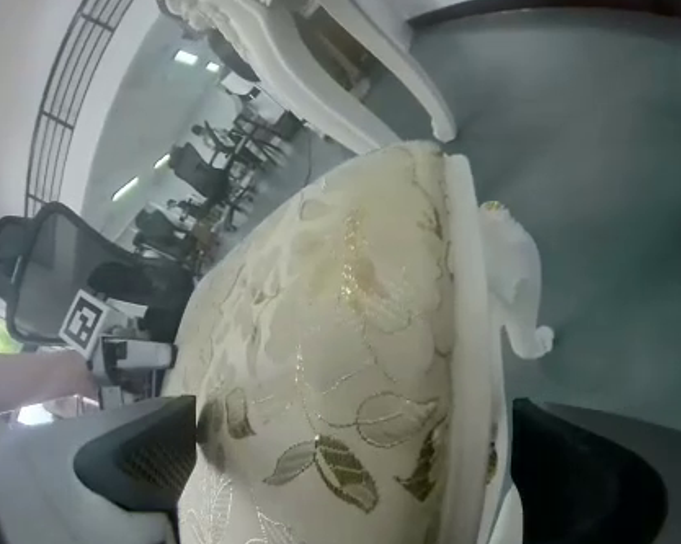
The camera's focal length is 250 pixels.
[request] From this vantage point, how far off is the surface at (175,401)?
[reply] ~9.6 centimetres
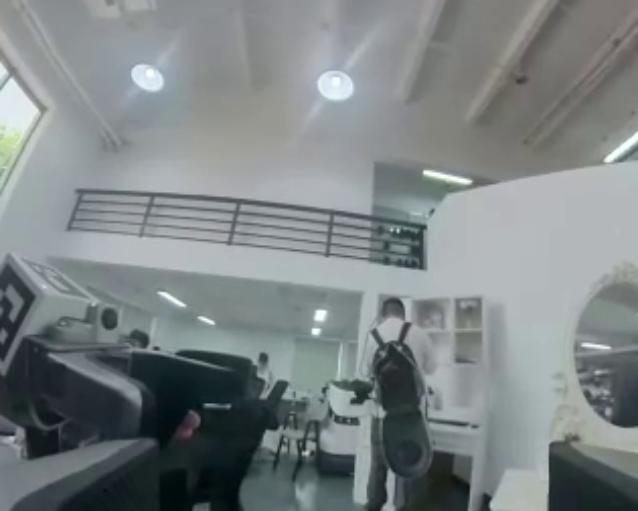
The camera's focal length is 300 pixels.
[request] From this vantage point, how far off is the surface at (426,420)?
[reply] ~174.7 centimetres
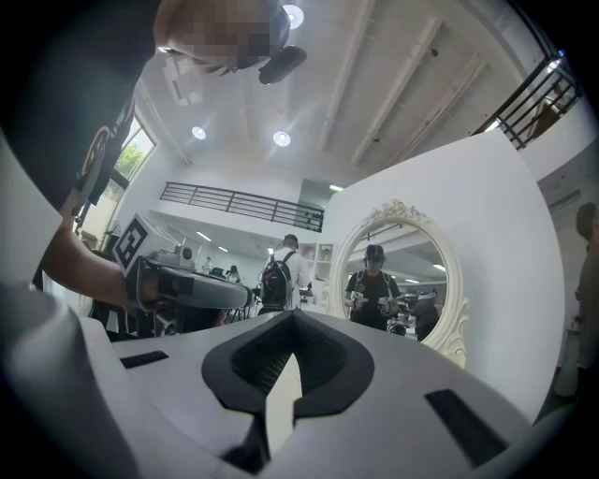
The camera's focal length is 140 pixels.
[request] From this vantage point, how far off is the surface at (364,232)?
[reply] ~67.2 centimetres
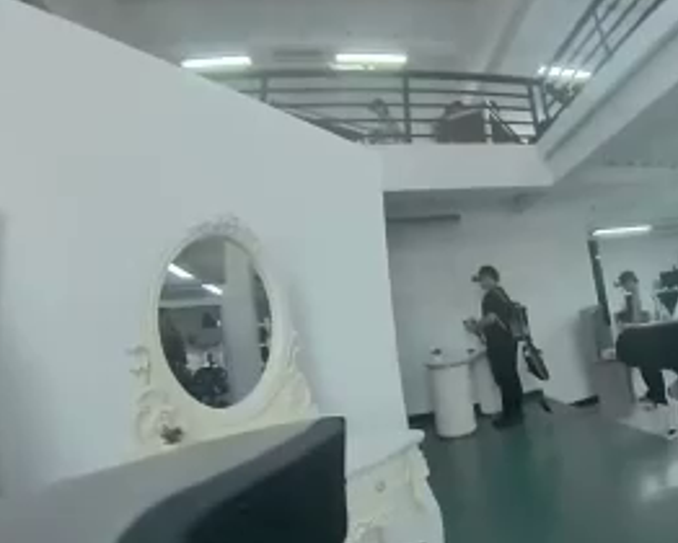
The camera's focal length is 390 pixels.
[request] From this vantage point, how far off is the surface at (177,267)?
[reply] ~137.0 centimetres
